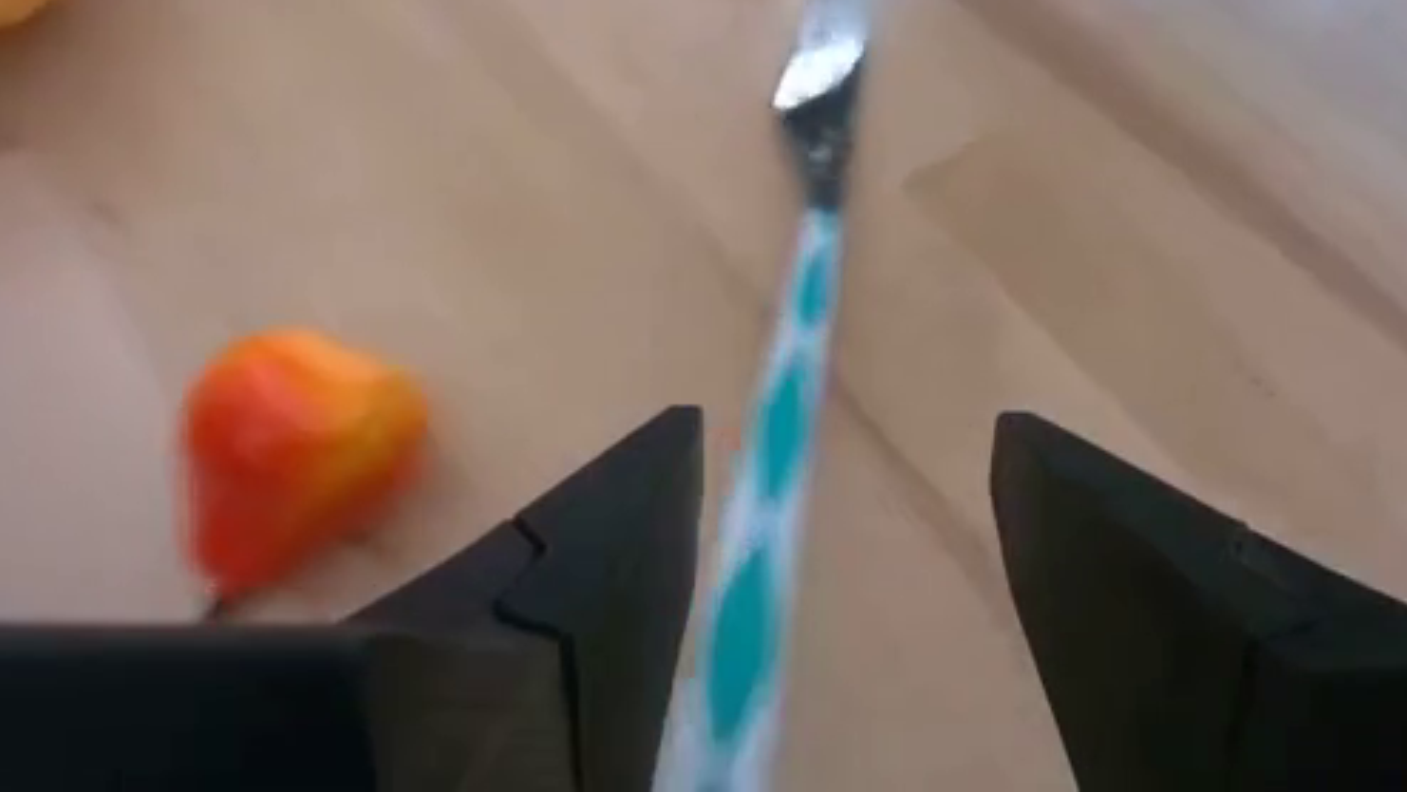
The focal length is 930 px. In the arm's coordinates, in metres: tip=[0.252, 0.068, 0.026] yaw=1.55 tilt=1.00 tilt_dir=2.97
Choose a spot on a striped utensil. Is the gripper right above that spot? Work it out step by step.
Striped utensil: at (724, 705)
Going straight down, the gripper lands at: (777, 575)
Gap right in the picture ~ -0.009 m
Gap up in the picture ~ -0.020 m
Picture right, in the arm's axes = (cos(yaw), sin(yaw)) = (cos(1.55), sin(1.55)) = (0.021, 1.000)
Picture up, in the arm's axes = (-sin(yaw), cos(yaw)) = (-1.000, 0.021)
Move = gap right * picture right + gap up * picture up = -0.009 * (0.021, 1.000) + (-0.020) * (-1.000, 0.021) = (0.020, -0.009) m
Target = tip + move = (0.252, 0.068) + (0.020, -0.009) = (0.272, 0.059) m
Length of the move = sqrt(0.020**2 + (-0.009)**2) = 0.022 m
Lined up (within 0.02 m)? 0.022 >= 0.02, so no
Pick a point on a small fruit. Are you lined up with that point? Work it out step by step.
Small fruit: at (303, 411)
Going straight down, the gripper lands at: (777, 575)
Gap right in the picture ~ -0.068 m
Gap up in the picture ~ 0.006 m
Picture right, in the arm's axes = (cos(yaw), sin(yaw)) = (cos(1.55), sin(1.55)) = (0.021, 1.000)
Picture up, in the arm's axes = (-sin(yaw), cos(yaw)) = (-1.000, 0.021)
Move = gap right * picture right + gap up * picture up = -0.068 * (0.021, 1.000) + 0.006 * (-1.000, 0.021) = (-0.007, -0.068) m
Target = tip + move = (0.252, 0.068) + (-0.007, -0.068) = (0.245, 0.000) m
Length of the move = sqrt((-0.007)**2 + (-0.068)**2) = 0.068 m
Lined up (within 0.02 m)? 0.068 >= 0.02, so no
